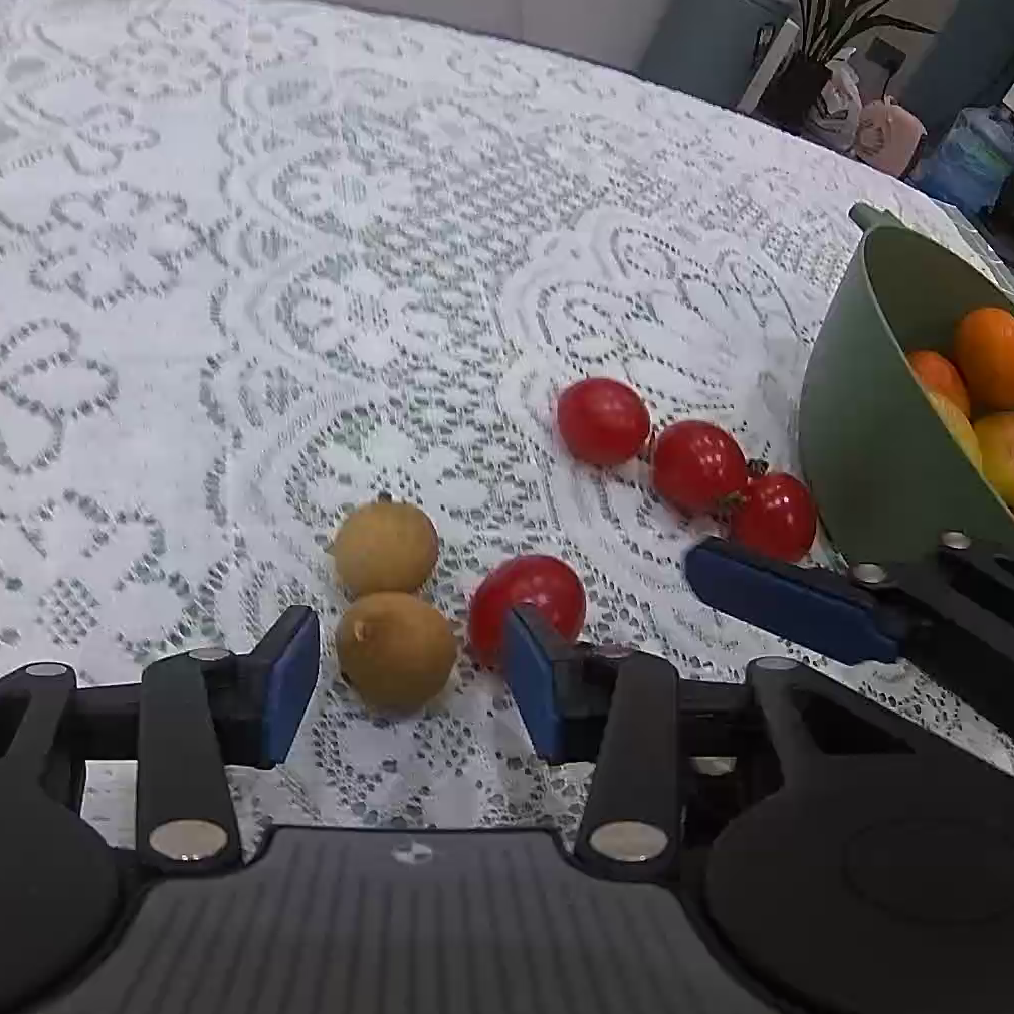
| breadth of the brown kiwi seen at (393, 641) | 0.025 metres. |
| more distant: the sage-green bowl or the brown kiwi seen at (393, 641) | The sage-green bowl. |
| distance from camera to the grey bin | 1.408 metres. |
